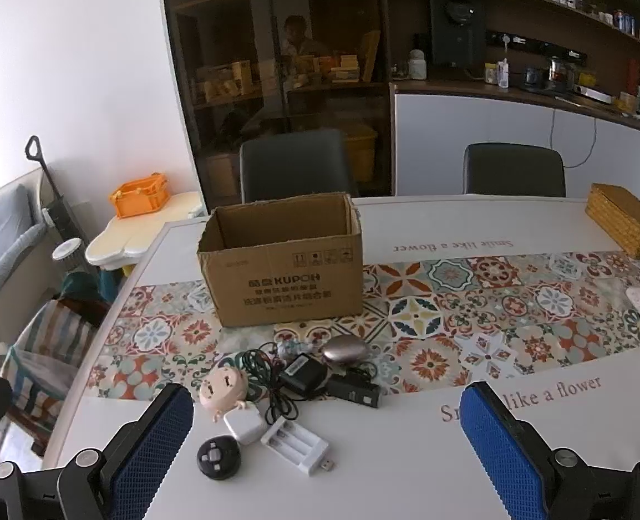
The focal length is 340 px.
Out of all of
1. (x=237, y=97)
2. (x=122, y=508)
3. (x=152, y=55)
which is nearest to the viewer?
(x=122, y=508)

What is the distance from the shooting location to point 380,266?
2.110ft

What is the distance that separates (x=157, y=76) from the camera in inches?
56.58

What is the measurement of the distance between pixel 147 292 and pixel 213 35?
1115mm

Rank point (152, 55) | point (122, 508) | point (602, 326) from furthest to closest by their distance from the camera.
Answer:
point (152, 55)
point (602, 326)
point (122, 508)

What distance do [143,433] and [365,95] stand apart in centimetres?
154.1

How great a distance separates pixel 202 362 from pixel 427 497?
37.1 centimetres

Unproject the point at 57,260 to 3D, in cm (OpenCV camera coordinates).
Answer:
(-130.0, -3.2, 133.3)

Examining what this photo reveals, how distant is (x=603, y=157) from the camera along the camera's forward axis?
1.144 m

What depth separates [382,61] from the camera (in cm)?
115.6

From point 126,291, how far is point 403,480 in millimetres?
650

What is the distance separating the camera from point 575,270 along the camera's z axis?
57.7 cm

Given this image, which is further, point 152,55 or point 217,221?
point 152,55

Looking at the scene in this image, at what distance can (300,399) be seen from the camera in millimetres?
414

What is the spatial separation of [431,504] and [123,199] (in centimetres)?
182.0

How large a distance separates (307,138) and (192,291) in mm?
718

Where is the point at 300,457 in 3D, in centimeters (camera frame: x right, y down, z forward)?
(-2.3, 22.7, 34.9)

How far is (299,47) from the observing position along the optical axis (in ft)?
4.344

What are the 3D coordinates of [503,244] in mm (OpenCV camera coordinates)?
(400, -40, 673)

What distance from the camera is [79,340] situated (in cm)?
58.5

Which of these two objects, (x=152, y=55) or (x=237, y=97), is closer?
(x=237, y=97)

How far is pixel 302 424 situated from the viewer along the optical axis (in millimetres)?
390

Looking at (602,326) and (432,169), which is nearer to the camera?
(602,326)
